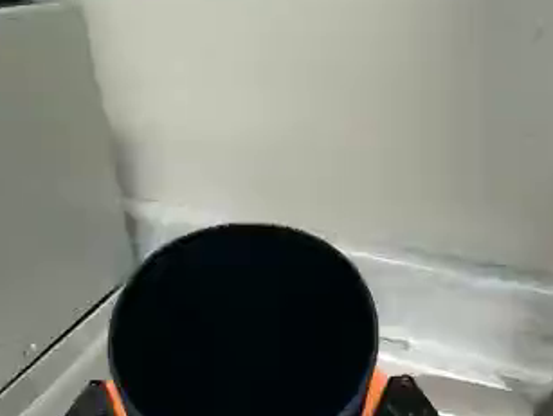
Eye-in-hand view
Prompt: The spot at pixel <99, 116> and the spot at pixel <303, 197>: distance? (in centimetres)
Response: The straight-line distance between the spot at pixel <99, 116> and the spot at pixel <303, 197> is 22.8 cm.

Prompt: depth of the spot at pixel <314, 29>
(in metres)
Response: From where the picture was taken, the spot at pixel <314, 29> is about 0.421 m away.

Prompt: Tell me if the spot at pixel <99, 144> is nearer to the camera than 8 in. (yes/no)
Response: No

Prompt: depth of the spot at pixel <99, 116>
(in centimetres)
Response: Measured from the camera, the spot at pixel <99, 116> is 44.6 cm away.

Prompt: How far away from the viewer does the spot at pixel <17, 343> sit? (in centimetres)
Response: The estimated depth of the spot at pixel <17, 343> from the camera is 36.7 cm.

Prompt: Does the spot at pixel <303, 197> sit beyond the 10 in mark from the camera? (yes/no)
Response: Yes

